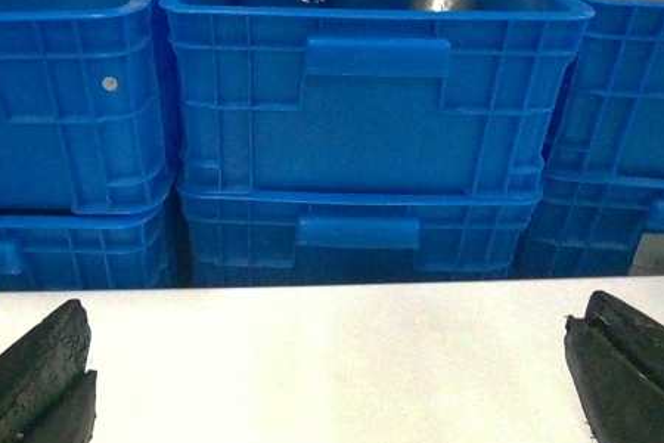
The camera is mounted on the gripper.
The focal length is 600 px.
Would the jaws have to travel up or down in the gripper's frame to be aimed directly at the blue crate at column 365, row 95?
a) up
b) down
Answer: b
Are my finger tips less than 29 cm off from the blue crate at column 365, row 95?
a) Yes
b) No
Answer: b
